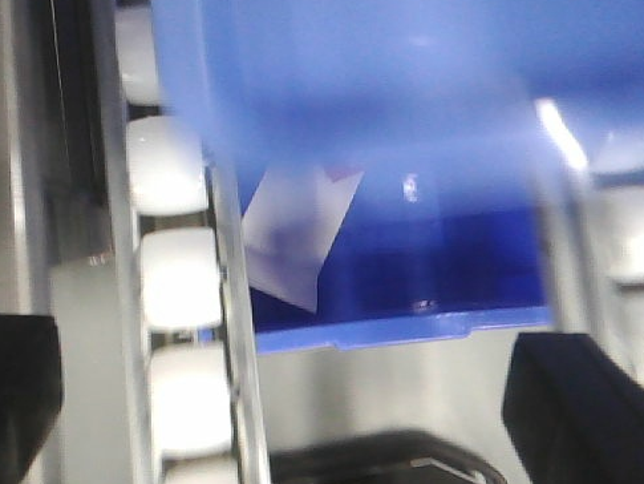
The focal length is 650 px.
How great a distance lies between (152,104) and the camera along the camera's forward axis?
0.237 metres

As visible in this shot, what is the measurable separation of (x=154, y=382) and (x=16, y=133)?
0.098 meters

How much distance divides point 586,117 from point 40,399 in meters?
0.182

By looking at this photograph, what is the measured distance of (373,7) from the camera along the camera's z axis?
9.37 inches

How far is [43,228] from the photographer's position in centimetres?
22.2

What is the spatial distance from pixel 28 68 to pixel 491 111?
0.526 feet

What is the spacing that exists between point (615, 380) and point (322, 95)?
158mm

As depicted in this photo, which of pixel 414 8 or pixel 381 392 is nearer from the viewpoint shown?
pixel 414 8

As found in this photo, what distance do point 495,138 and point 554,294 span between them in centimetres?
7.8

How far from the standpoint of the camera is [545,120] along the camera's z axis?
8.26 inches

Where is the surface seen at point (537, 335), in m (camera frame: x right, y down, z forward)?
(0.036, 0.016, 0.114)

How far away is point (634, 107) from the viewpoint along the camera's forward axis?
0.218 meters

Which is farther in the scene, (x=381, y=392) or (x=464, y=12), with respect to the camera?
(x=381, y=392)

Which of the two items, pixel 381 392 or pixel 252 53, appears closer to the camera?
pixel 252 53

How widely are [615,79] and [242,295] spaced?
5.84 inches

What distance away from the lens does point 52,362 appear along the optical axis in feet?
0.365

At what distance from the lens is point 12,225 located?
0.711 feet

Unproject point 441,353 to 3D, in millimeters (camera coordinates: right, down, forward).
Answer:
(170, 158, 956)

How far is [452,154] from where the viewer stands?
209 mm

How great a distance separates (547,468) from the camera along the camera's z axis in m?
0.103

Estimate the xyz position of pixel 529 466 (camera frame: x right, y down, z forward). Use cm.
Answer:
(3.4, 3.7, 11.1)
